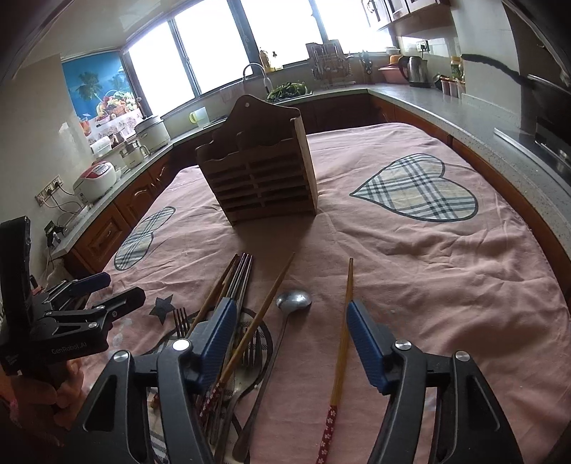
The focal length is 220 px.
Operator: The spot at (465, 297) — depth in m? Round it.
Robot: 0.15 metres
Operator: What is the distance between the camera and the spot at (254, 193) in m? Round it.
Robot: 0.30 metres
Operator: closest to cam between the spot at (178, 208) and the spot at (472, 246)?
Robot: the spot at (472, 246)
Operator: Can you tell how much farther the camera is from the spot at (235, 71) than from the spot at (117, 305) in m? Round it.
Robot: 1.43 metres
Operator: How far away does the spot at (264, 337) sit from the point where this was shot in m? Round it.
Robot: 0.19 metres
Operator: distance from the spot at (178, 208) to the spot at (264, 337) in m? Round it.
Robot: 0.40 metres
